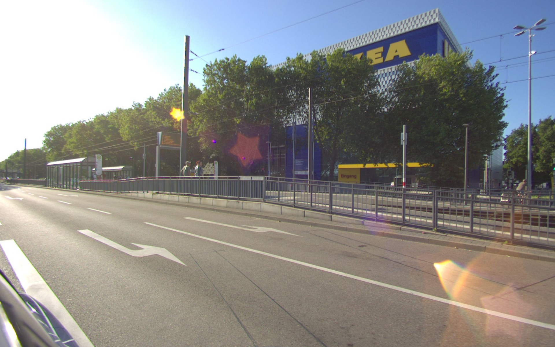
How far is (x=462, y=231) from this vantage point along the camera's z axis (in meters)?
6.35

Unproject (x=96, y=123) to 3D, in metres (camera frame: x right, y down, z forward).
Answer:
(-42.71, -11.48, 69.81)

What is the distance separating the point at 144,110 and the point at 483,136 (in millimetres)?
70073

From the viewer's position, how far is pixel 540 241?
6.09 m

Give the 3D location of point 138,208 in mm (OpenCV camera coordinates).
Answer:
(-6277, 1635, 13471)

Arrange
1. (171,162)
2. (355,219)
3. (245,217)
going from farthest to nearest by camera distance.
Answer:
1. (171,162)
2. (245,217)
3. (355,219)

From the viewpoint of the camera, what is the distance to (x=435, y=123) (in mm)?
33678

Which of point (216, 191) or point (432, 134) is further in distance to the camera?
point (432, 134)

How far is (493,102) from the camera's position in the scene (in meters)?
32.7

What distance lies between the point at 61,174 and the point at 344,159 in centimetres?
3753

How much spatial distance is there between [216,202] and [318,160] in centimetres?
5724

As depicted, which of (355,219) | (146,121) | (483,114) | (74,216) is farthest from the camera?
(146,121)

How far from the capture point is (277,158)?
76.9 m

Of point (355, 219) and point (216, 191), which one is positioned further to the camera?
point (216, 191)

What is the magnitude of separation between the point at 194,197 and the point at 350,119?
91.0 feet

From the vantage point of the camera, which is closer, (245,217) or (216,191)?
(245,217)

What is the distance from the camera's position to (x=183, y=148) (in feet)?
50.9

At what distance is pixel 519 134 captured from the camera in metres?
43.2

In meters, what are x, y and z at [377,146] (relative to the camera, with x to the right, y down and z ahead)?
(14.73, -3.61, 40.73)

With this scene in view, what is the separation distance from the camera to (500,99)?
98.6ft

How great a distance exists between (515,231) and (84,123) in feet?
297

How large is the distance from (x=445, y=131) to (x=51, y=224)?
33511 millimetres

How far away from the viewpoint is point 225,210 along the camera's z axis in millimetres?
11600
